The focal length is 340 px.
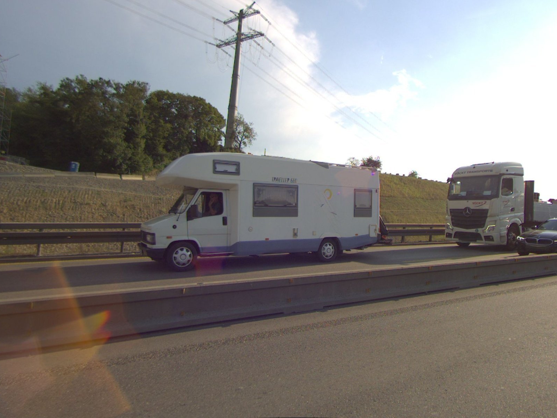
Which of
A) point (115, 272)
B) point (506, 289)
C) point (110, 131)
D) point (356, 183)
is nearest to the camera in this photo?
point (506, 289)

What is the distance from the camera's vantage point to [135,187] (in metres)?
67.6

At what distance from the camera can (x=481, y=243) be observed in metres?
15.7

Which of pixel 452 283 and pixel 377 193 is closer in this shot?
pixel 452 283

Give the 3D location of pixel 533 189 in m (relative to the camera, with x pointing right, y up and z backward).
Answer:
(11.66, 0.86, -15.02)

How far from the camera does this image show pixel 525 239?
12.0 m

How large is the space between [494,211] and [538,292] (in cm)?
847

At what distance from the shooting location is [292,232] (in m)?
9.24

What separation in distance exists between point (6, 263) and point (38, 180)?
6033 cm

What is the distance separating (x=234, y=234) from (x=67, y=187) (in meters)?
61.1

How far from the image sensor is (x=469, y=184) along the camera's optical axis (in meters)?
16.4

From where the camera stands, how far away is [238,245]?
8500 mm

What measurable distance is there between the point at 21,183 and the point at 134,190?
55.0 ft

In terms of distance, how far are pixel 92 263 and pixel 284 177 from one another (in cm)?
511

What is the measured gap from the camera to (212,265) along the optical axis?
8.30m

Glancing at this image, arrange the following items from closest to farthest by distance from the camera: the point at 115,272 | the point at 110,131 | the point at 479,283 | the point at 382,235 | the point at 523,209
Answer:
the point at 479,283 < the point at 115,272 < the point at 382,235 < the point at 523,209 < the point at 110,131

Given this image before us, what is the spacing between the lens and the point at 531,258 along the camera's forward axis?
8091 millimetres

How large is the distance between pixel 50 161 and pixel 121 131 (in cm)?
1847

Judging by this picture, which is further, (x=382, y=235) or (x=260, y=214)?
(x=382, y=235)

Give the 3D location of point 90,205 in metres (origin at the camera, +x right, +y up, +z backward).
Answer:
(-30.57, 0.55, -57.97)

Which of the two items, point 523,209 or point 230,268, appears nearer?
point 230,268

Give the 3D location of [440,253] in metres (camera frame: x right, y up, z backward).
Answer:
(5.71, -1.49, -11.71)

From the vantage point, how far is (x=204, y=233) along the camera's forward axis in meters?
8.31
